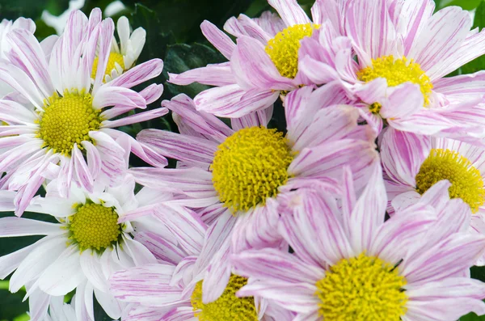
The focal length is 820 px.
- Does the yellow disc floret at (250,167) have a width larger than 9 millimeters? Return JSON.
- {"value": true}
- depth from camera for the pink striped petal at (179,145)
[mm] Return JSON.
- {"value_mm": 192}
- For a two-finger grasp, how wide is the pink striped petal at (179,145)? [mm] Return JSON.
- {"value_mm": 6}
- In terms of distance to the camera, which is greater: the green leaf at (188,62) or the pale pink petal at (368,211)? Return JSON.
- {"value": "green leaf"}
